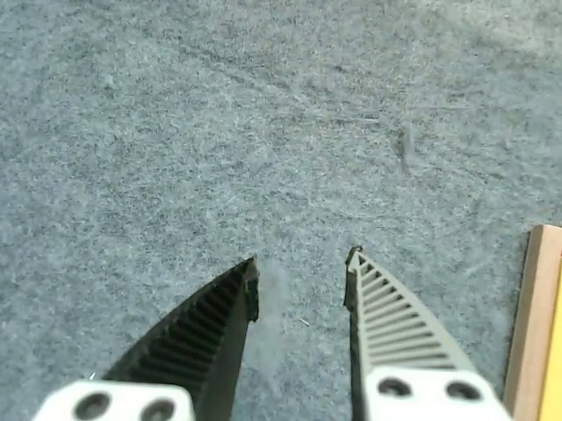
- what depth is the spot at (x=284, y=160) at
- 18.1 cm
- Is the spot at (x=464, y=64) nearer to the camera than the spot at (x=544, y=346), or the other way round?
- the spot at (x=544, y=346)
- What depth would a depth sensor at the camera report for the spot at (x=314, y=158)?
- 18.1 cm
- How far does the spot at (x=449, y=292) lie from the point of view of this shot?
- 17.1 cm
- Depth of the spot at (x=12, y=288) from the viewer?
- 17.1 cm
- What distance separates the spot at (x=12, y=288) from the spot at (x=314, y=158)?
- 14.3 cm
- Need depth of the spot at (x=290, y=385) from the camera.
- 16.4 cm
